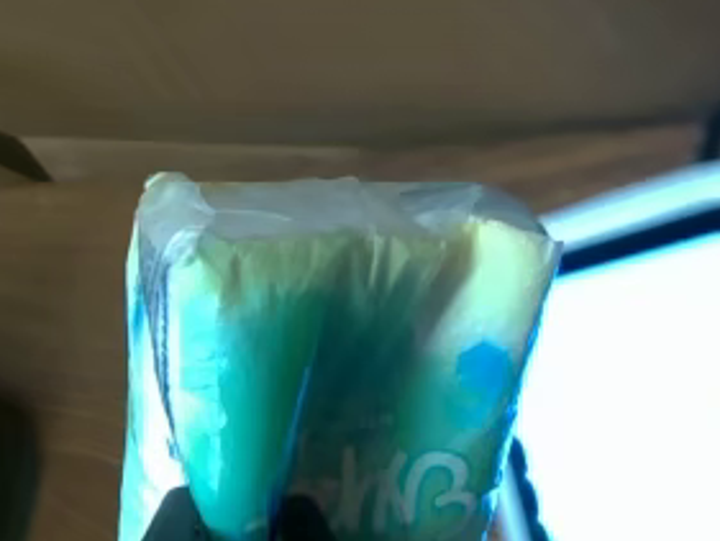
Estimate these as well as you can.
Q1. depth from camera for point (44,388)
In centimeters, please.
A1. 50.8 centimeters

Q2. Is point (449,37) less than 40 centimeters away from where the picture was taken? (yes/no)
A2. Yes

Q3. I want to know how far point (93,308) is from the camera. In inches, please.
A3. 19.5 inches

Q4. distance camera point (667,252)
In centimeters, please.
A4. 16.8 centimeters

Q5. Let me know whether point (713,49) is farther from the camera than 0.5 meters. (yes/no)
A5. No

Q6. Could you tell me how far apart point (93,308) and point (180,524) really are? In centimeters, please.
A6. 44.1 centimeters

